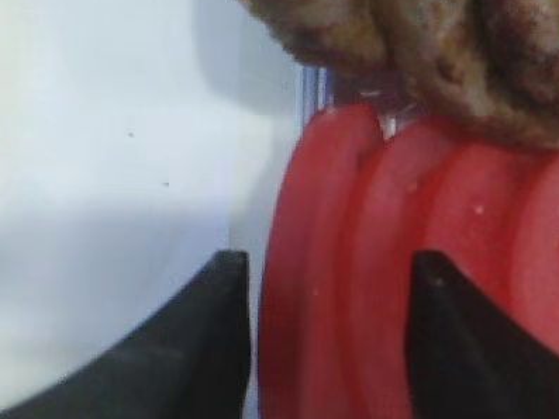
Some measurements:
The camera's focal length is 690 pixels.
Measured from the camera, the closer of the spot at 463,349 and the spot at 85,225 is the spot at 463,349.
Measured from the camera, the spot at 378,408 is 13.1 centimeters away.
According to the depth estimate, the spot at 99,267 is 20.5 centimeters from the camera.
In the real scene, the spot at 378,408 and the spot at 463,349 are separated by 5.2 centimeters, point to point.
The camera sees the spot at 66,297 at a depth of 20.9 centimeters.
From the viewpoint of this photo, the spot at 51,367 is 21.4 centimeters away.
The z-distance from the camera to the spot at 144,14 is 18.8 centimeters.
